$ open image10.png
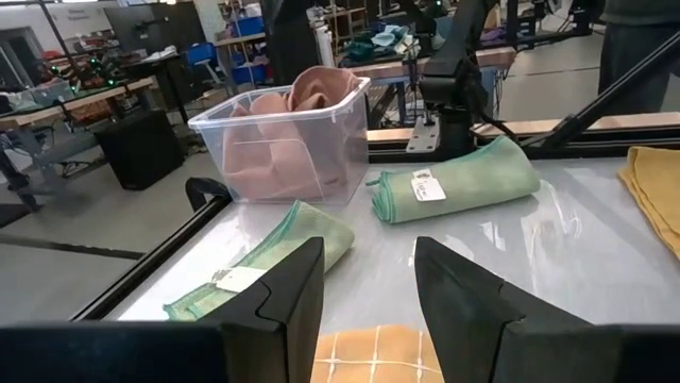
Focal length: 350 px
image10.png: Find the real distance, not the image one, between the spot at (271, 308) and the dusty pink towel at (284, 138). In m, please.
0.438 m

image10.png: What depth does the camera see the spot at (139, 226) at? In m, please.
2.708 m

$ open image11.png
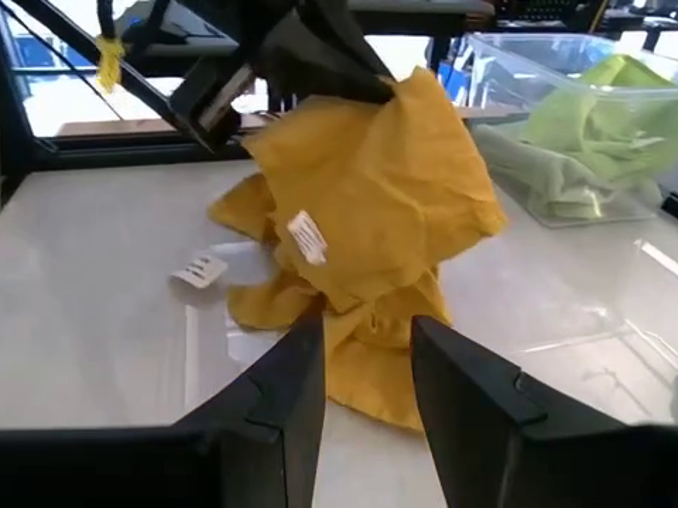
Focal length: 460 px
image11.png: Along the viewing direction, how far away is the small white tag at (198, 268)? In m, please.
0.410 m

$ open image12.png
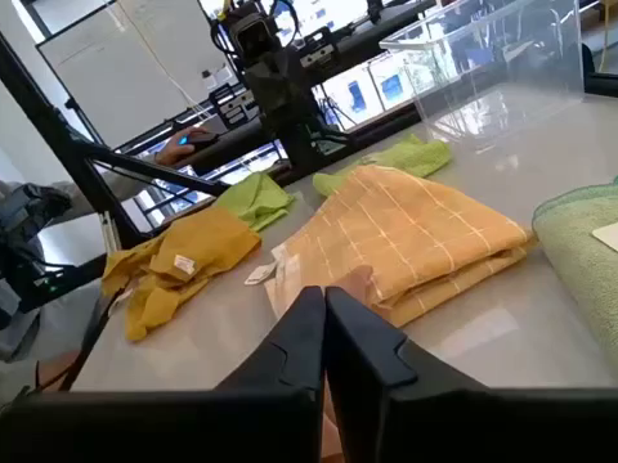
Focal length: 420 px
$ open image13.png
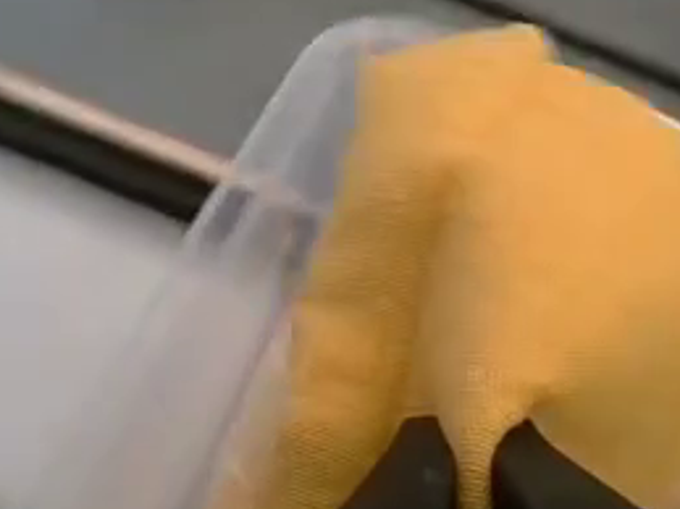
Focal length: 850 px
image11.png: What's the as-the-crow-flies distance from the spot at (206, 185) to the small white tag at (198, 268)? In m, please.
0.174 m

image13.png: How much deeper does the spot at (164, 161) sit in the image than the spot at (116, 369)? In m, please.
0.059 m

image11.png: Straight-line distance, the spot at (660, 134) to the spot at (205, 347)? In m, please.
0.466 m

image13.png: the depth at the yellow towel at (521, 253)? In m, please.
0.120 m

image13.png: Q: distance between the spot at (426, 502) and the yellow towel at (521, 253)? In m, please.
0.051 m

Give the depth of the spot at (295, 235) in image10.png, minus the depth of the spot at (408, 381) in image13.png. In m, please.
0.280 m

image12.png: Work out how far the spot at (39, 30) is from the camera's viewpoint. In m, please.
2.821 m

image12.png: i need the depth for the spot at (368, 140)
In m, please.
0.766 m

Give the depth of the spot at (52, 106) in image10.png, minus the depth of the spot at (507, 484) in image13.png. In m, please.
3.113 m

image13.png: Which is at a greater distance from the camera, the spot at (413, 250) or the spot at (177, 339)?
The spot at (177, 339)

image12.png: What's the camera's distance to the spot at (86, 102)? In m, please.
2.974 m

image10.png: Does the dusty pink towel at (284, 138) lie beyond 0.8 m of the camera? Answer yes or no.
No

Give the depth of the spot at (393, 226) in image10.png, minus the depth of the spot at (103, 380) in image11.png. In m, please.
0.148 m

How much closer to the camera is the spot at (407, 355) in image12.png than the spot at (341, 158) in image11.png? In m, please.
0.195 m

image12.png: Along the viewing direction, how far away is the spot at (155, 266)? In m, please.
0.575 m

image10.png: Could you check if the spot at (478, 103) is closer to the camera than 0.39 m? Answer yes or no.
No

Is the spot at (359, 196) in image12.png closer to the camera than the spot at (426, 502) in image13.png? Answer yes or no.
No

